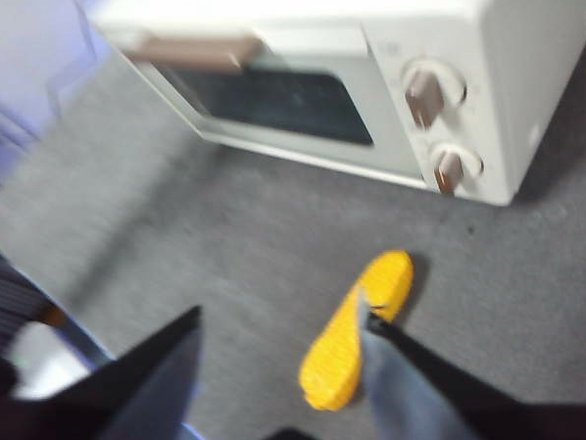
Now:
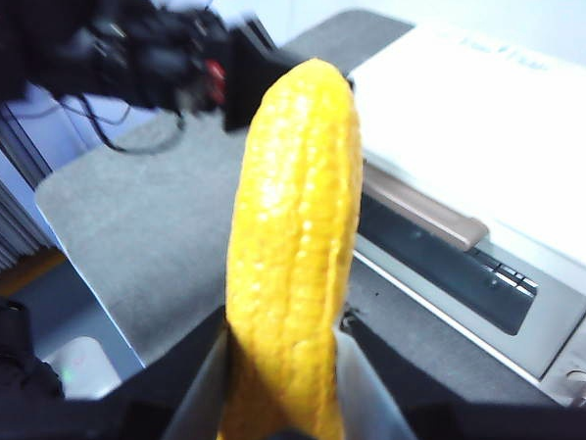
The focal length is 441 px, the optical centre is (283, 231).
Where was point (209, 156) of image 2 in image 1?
[110, 120]
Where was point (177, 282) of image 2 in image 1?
[100, 244]
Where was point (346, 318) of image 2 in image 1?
on the gripper
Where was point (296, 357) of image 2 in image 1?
out of view
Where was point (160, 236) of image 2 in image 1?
[80, 211]
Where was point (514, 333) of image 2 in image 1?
[372, 142]
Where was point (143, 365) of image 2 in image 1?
[82, 328]
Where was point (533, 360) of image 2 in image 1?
[404, 160]
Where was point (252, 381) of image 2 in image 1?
moved
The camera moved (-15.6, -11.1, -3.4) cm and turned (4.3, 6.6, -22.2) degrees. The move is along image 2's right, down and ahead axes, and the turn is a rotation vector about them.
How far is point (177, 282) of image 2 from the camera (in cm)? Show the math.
In image 1: (100, 244)
Lens distortion: small
Corrected for the turn = (100, 244) rotated by (-4.3, -6.6, 22.2) degrees = (41, 194)
Shift in x = 41 - 177 = -136 px
Pixels from centre = 41 - 283 = -242 px
Depth = (focal length * move right - pixels from centre * move ahead) / shift = (441 * (-15.6) - (-242) * (-3.4)) / (-136) = (-6879.6 - 822.8) / (-136) = -7702.4 / (-136) = 56.6 cm
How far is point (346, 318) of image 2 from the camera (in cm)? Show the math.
In image 1: it moves with the camera, so can't triangulate
Depth by eye: about 11.9 cm
